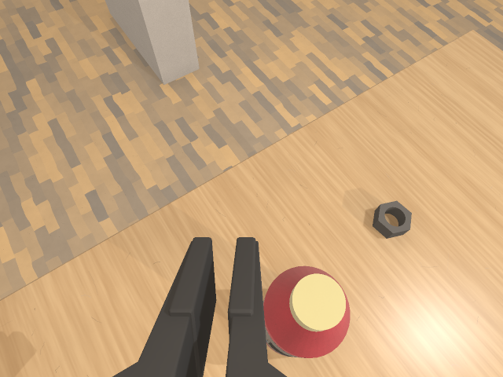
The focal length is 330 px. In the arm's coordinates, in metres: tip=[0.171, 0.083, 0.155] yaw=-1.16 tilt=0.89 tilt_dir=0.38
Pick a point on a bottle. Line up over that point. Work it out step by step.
Bottle: at (309, 310)
Where the gripper would land if lowered vertically: (238, 326)
Offset right in the picture ~ 0.040 m
Offset up in the picture ~ 0.000 m
Picture right, in the arm's axes = (cos(yaw), sin(yaw)) = (cos(-1.16), sin(-1.16)) = (0.399, -0.917)
Picture up, in the arm's axes = (-sin(yaw), cos(yaw)) = (0.917, 0.399)
Move = offset right * picture right + offset up * picture up = 0.040 * (0.399, -0.917) + 0.000 * (0.917, 0.399) = (0.016, -0.037) m
New position = tip + move = (0.171, 0.083) + (0.016, -0.037) = (0.187, 0.046) m
Distance to move = sqrt(0.016**2 + (-0.037)**2) = 0.040 m
Lined up already (within 0.02 m)? 0.040 >= 0.02, so no
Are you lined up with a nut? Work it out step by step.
Nut: at (395, 212)
Where the gripper would land if lowered vertically: (238, 326)
Offset right in the picture ~ 0.159 m
Offset up in the picture ~ 0.111 m
Picture right, in the arm's axes = (cos(yaw), sin(yaw)) = (cos(-1.16), sin(-1.16)) = (0.399, -0.917)
Picture up, in the arm's axes = (-sin(yaw), cos(yaw)) = (0.917, 0.399)
Move = offset right * picture right + offset up * picture up = 0.159 * (0.399, -0.917) + 0.111 * (0.917, 0.399) = (0.165, -0.102) m
New position = tip + move = (0.171, 0.083) + (0.165, -0.102) = (0.336, -0.019) m
Distance to move = sqrt(0.165**2 + (-0.102)**2) = 0.194 m
Lined up (within 0.02 m)? 0.194 >= 0.02, so no
